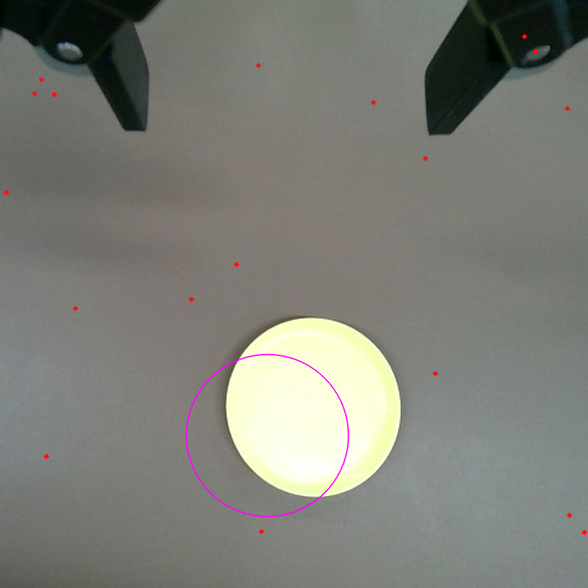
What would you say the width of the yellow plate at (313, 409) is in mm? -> 187 mm
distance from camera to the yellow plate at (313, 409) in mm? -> 514 mm
